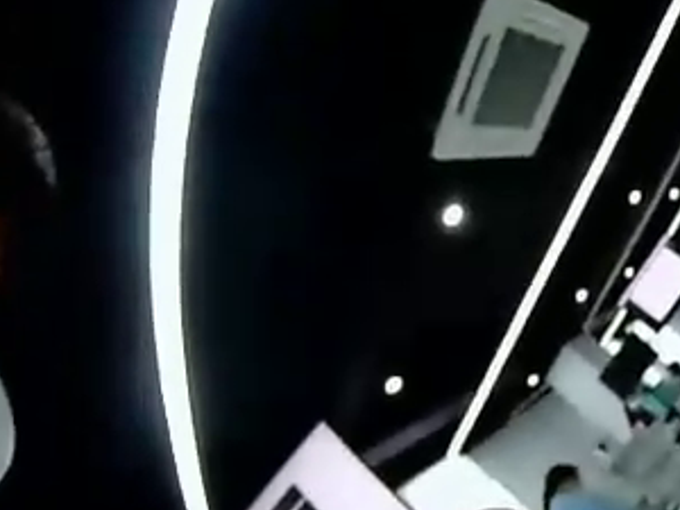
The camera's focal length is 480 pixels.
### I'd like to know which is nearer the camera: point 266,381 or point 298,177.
Point 298,177.

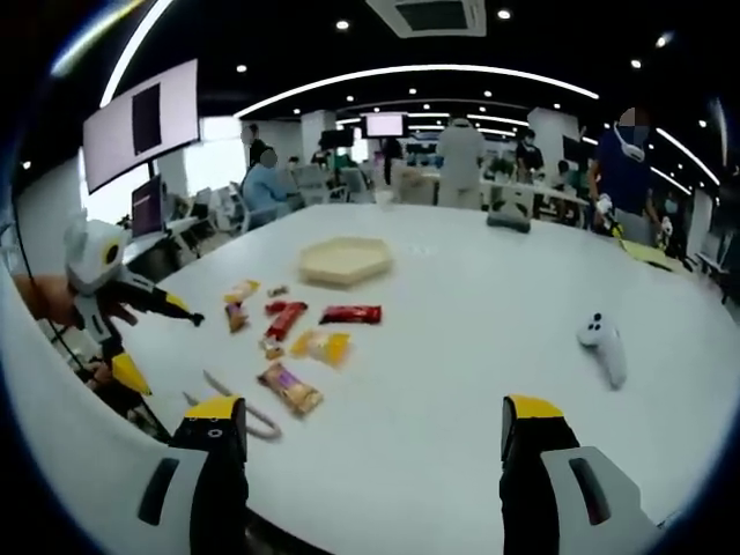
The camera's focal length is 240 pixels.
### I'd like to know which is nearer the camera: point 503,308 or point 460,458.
Point 460,458.

